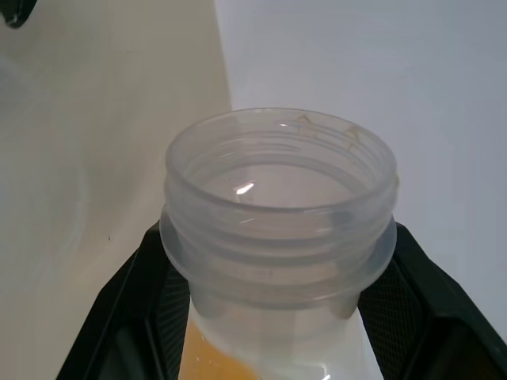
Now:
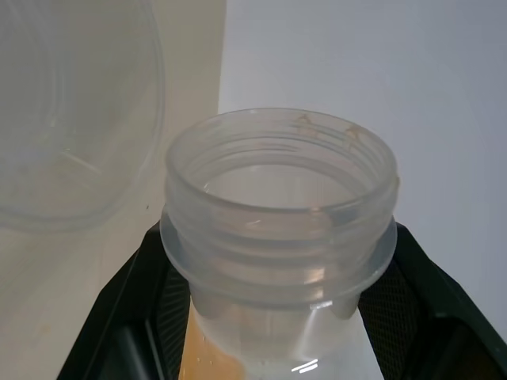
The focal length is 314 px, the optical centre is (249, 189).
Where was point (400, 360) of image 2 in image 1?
on the gripper
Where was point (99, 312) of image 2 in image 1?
on the gripper
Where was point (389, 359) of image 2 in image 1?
on the gripper
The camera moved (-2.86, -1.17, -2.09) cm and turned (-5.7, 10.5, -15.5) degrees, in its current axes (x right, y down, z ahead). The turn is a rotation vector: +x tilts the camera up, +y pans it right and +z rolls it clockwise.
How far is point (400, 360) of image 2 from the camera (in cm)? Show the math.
Match in image 1: it moves with the camera, so can't triangulate
Depth by eye ≈ 6.6 cm
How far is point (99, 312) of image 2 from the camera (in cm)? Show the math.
Match in image 1: it moves with the camera, so can't triangulate
Depth by eye ≈ 5.9 cm
